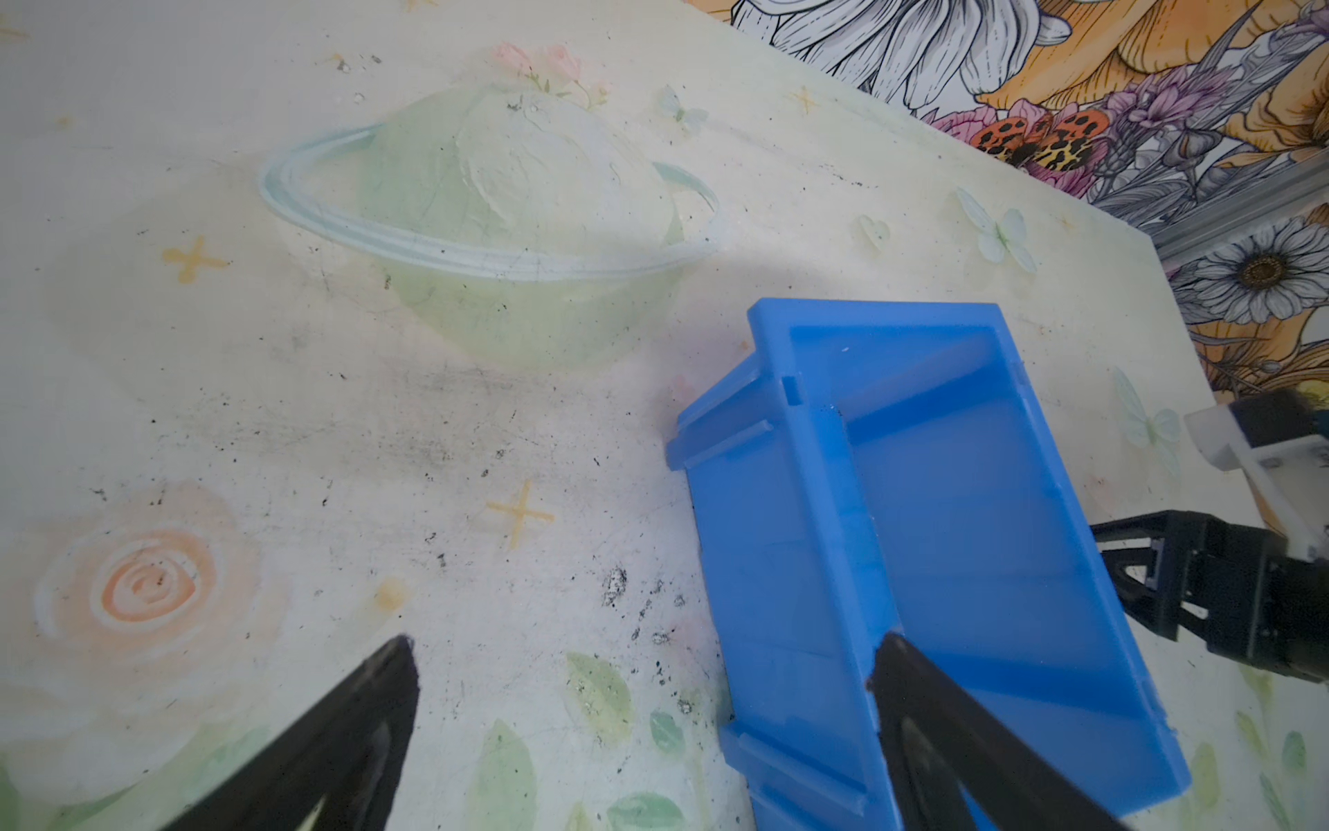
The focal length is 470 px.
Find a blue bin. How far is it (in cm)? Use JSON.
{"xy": [888, 509], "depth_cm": 29.6}
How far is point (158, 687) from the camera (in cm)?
16.8
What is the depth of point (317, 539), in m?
0.199
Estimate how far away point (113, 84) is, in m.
0.226
